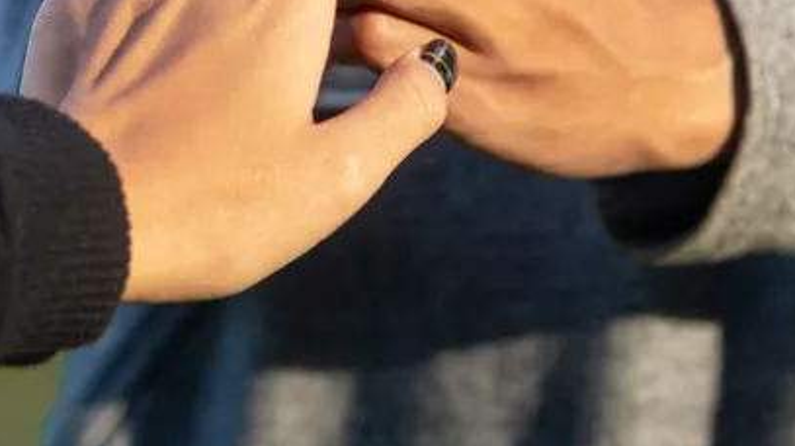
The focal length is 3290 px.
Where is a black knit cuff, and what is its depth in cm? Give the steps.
Position in the image: (57, 229)
Edge pixels: (41, 104), (71, 347)
Apparent size = √((71 - 41)² + (347 - 104)²) = 245 px
Real size ≈ 6.1 cm
Distance from the camera = focal length × real size / apparent size = 3290 × 6.1 / 245 = 81.9 cm
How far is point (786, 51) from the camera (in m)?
0.97
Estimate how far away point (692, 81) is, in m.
0.97
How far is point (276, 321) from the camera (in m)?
1.08
